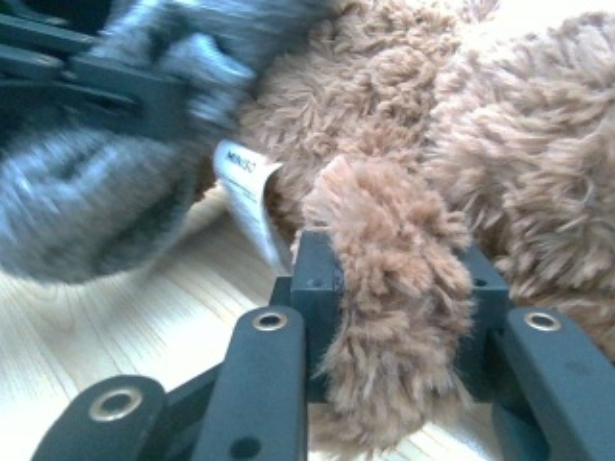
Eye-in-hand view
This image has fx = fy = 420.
Query: Is the gap between the camera and the spot at pixel (333, 321) smaller than 3.4 cm? Return JSON.
Result: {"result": false}
Query: what is distance of the spot at pixel (87, 417) to the camera
I need it in centimetres. Return JSON.
Result: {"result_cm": 5.6}
Query: What's the distance from my viewpoint to the spot at pixel (358, 73) (centimetres)? Return JSON.
Result: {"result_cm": 15.5}
Query: What is the depth value of the spot at pixel (87, 294) (centimetres)? Return JSON.
Result: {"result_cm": 26.5}
Query: Let me check the distance from the spot at pixel (87, 294) to the spot at pixel (133, 68). I need it in centimetres. Return JSON.
Result: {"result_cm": 17.1}
Query: What's the distance from my viewpoint to the spot at pixel (68, 97) (centimetres)? Return JSON.
Result: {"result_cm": 14.4}
Query: What is the depth value of the spot at pixel (133, 68) (centimetres)? Return JSON.
Result: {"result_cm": 14.3}
Query: please estimate depth for the spot at pixel (293, 183)
I need it in centimetres. Return JSON.
Result: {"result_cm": 15.6}
